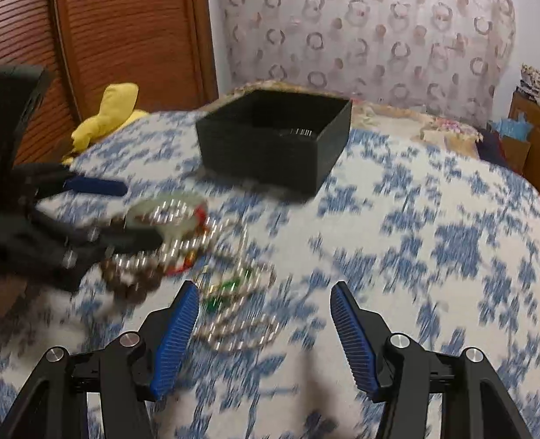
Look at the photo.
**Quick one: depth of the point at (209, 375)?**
approximately 130 millimeters

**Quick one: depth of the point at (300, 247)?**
approximately 198 millimeters

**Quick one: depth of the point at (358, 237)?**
approximately 201 millimeters

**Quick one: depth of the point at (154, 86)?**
approximately 1004 millimeters

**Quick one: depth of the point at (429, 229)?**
approximately 201 millimeters

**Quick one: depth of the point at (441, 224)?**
approximately 204 millimeters

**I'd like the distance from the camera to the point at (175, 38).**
approximately 1006 millimeters

